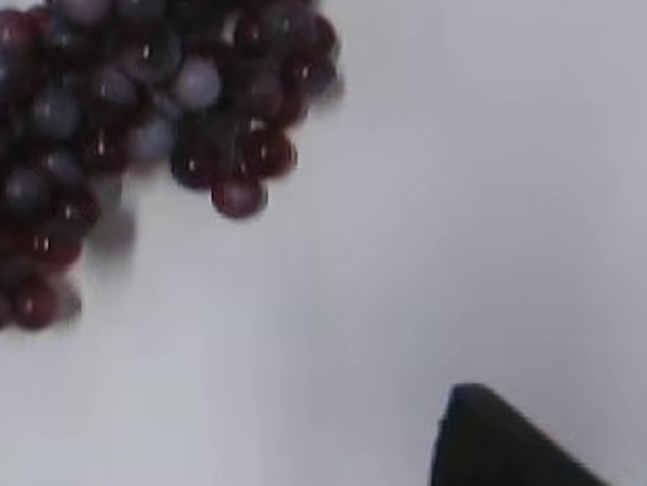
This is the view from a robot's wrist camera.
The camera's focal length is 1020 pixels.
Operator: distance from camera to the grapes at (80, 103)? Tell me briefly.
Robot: Roughly 292 millimeters from the viewpoint.
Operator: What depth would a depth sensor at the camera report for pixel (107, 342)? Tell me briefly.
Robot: Roughly 345 millimeters.
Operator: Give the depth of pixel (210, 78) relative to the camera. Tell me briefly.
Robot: 300 millimeters from the camera.
